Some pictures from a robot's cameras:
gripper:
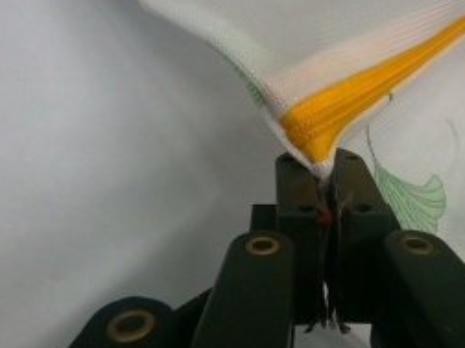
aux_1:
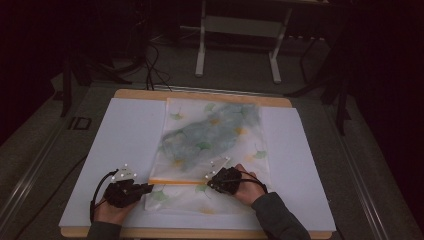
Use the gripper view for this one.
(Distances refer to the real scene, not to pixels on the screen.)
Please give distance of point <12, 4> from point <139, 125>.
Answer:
approximately 2.7 inches
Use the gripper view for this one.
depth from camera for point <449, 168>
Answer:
approximately 6.1 inches
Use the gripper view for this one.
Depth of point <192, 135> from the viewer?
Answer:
approximately 5.8 inches
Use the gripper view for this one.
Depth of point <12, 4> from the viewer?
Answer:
approximately 6.2 inches
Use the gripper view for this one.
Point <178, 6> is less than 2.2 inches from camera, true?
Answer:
nope
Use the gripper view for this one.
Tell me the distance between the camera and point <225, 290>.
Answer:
approximately 2.5 inches
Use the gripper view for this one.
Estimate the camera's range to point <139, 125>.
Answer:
approximately 5.7 inches
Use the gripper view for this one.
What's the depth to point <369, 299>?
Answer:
approximately 3.0 inches
